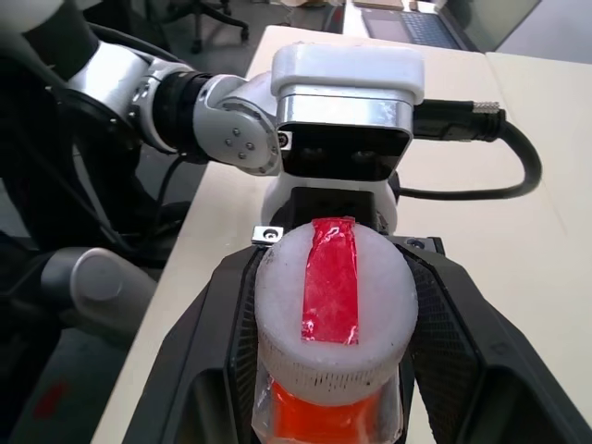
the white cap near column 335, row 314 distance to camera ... 74 mm.
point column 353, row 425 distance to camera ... 85 mm.
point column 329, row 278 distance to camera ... 78 mm.
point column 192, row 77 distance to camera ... 255 mm.
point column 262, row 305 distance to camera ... 77 mm.
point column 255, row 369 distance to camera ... 75 mm.
